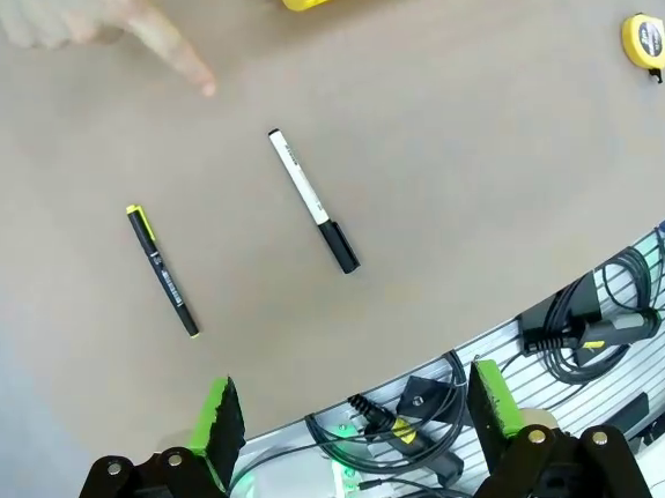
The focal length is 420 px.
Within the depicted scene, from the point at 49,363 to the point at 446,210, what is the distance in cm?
44.5

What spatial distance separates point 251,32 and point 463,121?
19.8 centimetres

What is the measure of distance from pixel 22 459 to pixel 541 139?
776 millimetres

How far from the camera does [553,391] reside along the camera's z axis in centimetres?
59.1

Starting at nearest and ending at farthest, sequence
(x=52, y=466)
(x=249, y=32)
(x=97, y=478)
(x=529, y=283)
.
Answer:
(x=97, y=478) < (x=249, y=32) < (x=529, y=283) < (x=52, y=466)

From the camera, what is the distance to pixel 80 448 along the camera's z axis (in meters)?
0.407

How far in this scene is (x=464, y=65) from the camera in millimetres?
334

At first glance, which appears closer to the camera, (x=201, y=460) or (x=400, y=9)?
(x=201, y=460)

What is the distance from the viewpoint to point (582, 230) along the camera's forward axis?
378 mm

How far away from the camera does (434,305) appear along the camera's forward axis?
38.5cm

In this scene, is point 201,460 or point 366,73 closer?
point 201,460

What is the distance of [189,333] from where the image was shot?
14.65 inches

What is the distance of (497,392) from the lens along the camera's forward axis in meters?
0.113

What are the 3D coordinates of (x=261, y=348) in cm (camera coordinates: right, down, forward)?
(-6.6, 9.4, 38.4)

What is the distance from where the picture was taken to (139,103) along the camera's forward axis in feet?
1.066

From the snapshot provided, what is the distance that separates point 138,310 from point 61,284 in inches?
3.48

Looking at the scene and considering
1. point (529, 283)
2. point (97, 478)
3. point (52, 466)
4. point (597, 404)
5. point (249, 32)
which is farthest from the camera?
point (597, 404)

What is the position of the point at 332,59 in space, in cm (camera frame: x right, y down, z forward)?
(0.0, -15.9, 32.7)

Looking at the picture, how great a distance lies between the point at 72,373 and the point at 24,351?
0.067 metres

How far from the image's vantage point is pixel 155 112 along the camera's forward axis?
0.328 metres

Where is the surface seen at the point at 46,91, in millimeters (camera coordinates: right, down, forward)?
(-271, -150, 314)

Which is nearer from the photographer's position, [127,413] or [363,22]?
[363,22]

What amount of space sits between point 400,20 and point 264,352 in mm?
327
